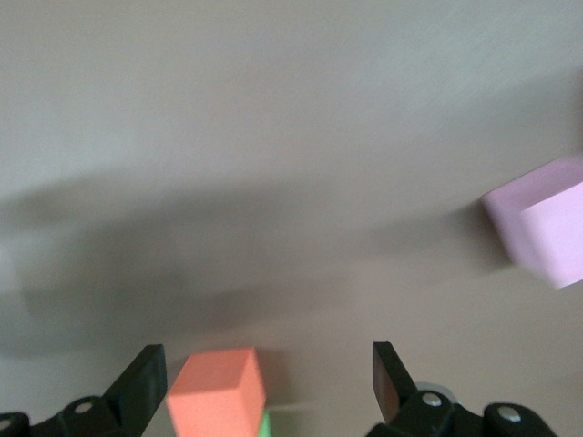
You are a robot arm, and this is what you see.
**Question:** how much to nudge the hand left or right for the orange block at (217, 391)
a: right 4.8 cm
b: left 4.8 cm
**Answer:** b: left 4.8 cm

**Question:** is the pink cube at (543, 218) on the gripper's right side
a: No
b: Yes
**Answer:** b: Yes

**Question:** How much more forward travel do the fingers need to be level with the orange block at (217, 391)?
a: 10.0 cm
b: 15.9 cm
**Answer:** a: 10.0 cm

